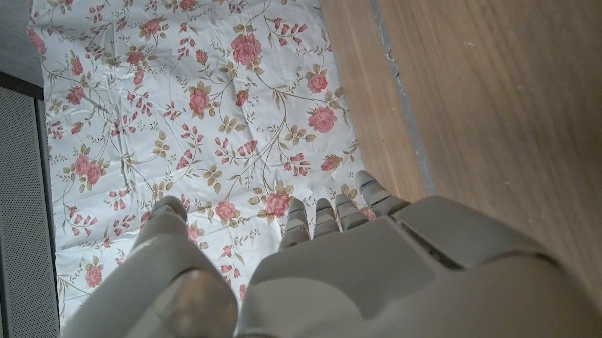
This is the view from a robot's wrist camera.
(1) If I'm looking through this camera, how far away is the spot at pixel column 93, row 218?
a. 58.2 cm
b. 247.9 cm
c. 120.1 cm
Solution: a
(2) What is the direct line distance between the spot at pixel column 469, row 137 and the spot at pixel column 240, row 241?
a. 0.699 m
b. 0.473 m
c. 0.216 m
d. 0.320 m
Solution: b
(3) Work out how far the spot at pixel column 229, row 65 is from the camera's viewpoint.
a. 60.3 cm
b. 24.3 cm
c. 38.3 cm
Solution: a
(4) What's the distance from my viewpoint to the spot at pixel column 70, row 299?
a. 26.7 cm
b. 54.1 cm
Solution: b
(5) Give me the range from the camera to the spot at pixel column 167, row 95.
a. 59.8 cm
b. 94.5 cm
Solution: a
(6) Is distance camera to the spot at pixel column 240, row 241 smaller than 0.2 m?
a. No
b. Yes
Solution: a
